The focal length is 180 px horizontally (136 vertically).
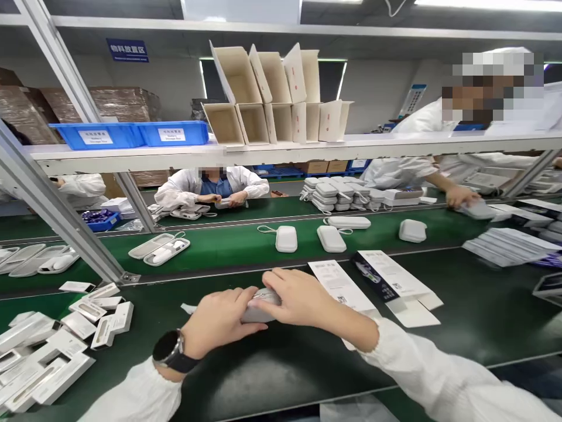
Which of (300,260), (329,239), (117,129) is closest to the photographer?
(117,129)

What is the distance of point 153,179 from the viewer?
2.595m

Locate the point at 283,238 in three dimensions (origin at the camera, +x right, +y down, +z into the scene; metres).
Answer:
(0.008, 0.147, 0.738)

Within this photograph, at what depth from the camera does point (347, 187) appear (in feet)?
3.456

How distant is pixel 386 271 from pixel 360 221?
0.389 meters

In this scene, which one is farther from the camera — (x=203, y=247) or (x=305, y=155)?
(x=203, y=247)

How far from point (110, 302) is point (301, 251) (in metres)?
0.627

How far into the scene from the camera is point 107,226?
749mm

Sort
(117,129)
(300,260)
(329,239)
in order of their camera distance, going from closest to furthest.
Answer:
1. (117,129)
2. (300,260)
3. (329,239)

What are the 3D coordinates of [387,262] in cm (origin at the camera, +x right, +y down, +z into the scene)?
(32.9, 21.4, 63.9)

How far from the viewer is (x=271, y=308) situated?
0.982 ft

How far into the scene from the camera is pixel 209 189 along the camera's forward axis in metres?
1.023

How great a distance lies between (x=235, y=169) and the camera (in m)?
1.027

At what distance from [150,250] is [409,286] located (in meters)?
0.851

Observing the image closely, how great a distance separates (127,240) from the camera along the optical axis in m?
0.705

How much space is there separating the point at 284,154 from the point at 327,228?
1.761 feet

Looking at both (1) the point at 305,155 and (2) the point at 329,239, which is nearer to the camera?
(1) the point at 305,155

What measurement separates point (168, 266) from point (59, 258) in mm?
403

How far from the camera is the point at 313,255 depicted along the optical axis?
0.709 metres

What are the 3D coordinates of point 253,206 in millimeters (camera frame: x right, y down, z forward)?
(-192, -37, 1257)

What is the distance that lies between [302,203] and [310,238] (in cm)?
47.1

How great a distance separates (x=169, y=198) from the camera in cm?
83.3

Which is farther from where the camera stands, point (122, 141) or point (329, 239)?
point (329, 239)
